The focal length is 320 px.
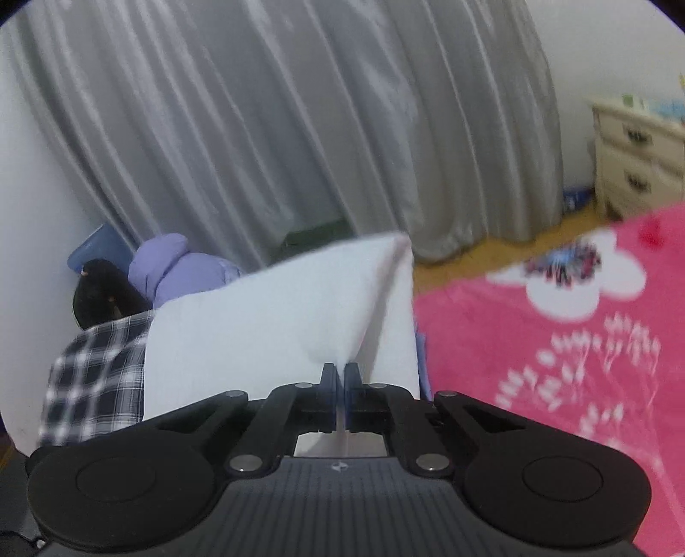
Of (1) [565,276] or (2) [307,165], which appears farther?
(2) [307,165]

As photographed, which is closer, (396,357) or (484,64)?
(396,357)

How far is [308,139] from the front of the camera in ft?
3.26

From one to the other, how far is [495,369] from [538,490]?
0.27 m

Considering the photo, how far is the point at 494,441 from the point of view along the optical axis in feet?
0.20

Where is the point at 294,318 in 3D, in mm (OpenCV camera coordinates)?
(-29, 13, 211)

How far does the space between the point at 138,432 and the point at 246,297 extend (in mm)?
199

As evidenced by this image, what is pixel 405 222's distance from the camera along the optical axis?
1184mm

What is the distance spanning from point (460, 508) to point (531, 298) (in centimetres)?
35.0

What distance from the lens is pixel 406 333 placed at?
19.1 centimetres

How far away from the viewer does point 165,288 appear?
2.396 feet

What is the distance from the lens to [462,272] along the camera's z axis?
114.4cm

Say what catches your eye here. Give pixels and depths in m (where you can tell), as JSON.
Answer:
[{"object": "quilt", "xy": [557, 364], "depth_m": 0.256}, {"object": "lilac jacket", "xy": [180, 266], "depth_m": 0.755}, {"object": "checked shirt", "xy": [94, 373], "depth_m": 0.282}, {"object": "nightstand", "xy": [638, 159]}, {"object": "white garment", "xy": [266, 326], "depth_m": 0.218}]

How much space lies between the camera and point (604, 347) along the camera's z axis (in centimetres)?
24.2

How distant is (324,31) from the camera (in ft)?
2.53

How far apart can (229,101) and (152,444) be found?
3.800 ft

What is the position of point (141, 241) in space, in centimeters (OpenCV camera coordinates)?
(-82.4, -23.8, 114.6)
